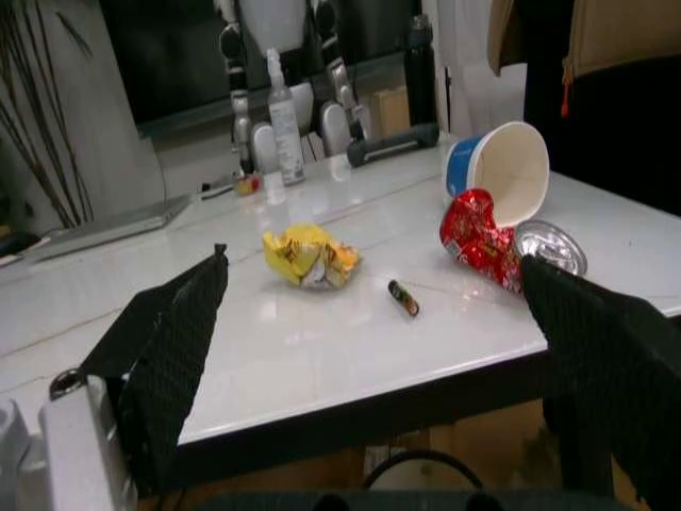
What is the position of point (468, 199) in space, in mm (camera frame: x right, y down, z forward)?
(120, -40, 307)

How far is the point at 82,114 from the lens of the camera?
233.8 centimetres

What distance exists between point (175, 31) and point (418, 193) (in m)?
2.169

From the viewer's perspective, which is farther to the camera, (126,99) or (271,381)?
(126,99)

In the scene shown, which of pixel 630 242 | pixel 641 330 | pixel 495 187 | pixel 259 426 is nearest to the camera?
pixel 641 330

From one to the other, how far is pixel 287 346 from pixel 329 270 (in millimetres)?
73

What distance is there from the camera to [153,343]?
76mm

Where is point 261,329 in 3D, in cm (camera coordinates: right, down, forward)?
(-6.6, 4.8, 31.4)

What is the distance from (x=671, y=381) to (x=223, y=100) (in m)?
2.404

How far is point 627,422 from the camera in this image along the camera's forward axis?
0.257ft

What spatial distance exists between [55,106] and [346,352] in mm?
2816

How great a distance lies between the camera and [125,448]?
0.231 feet

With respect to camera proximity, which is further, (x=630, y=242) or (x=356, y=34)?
(x=356, y=34)

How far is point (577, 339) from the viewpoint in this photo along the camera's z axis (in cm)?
9.2

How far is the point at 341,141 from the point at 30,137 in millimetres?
2148

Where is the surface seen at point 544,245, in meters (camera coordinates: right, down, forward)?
(0.156, -0.007, 0.252)

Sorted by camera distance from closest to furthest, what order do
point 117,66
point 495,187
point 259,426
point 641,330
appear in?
point 641,330, point 259,426, point 495,187, point 117,66

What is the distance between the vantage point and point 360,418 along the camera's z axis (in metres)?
0.231

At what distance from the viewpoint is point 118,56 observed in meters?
2.135

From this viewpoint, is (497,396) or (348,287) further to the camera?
(348,287)

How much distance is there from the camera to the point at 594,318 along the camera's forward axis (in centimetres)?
8.6

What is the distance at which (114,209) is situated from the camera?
2471 mm

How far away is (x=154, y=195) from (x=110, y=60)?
695mm
